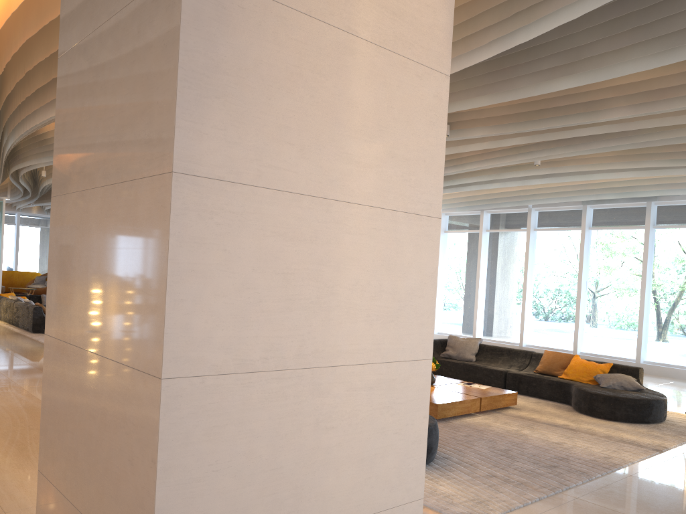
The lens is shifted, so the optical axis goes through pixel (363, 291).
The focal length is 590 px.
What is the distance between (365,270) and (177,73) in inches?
38.4

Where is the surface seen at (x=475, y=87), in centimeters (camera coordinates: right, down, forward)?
(119, -217, 631)

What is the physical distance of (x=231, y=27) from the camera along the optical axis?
188 centimetres

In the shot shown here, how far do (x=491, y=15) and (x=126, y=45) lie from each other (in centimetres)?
349

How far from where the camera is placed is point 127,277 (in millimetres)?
2009

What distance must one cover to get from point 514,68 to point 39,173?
44.7 feet

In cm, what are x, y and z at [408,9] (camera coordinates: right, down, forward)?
(18, -115, 242)

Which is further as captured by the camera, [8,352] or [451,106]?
[8,352]

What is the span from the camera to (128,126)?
6.70 feet

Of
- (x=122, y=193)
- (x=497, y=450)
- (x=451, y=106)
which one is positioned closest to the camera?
(x=122, y=193)

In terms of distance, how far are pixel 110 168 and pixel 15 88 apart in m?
7.67

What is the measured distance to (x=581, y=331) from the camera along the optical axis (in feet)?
43.4

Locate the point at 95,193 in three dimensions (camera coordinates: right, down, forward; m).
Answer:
(-1.02, -0.37, 2.27)

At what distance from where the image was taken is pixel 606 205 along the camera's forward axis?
42.3ft

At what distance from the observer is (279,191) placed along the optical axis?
2041mm

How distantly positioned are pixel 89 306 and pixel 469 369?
7.71 m

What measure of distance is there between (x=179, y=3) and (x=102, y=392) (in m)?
1.34

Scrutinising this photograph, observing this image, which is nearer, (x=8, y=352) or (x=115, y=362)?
(x=115, y=362)

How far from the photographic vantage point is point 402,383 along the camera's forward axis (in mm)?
2519

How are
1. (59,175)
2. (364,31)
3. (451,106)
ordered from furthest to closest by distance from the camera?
1. (451,106)
2. (59,175)
3. (364,31)

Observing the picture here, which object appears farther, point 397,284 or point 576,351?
point 576,351

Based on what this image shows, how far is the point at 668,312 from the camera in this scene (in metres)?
12.0

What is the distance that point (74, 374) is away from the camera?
238 cm
